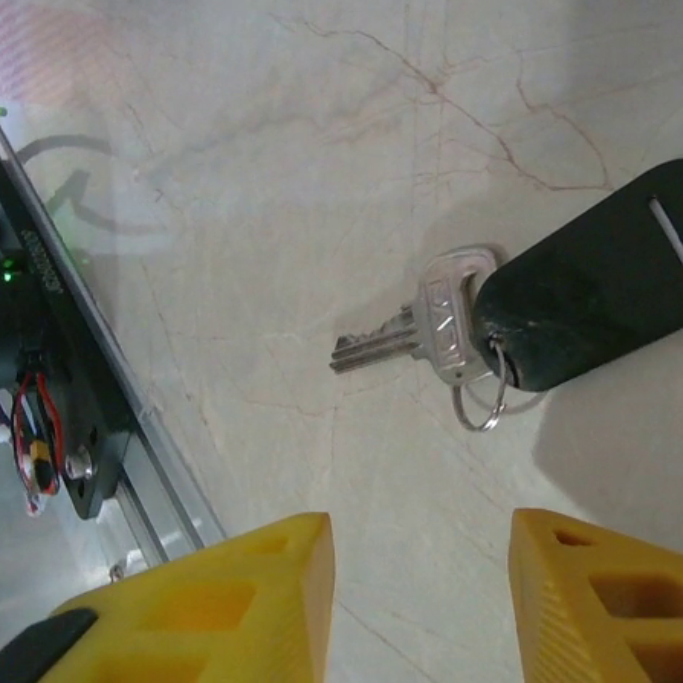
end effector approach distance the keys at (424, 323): 4 cm
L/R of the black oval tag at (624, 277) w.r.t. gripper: right
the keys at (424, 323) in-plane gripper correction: right: 0 cm / up: 2 cm
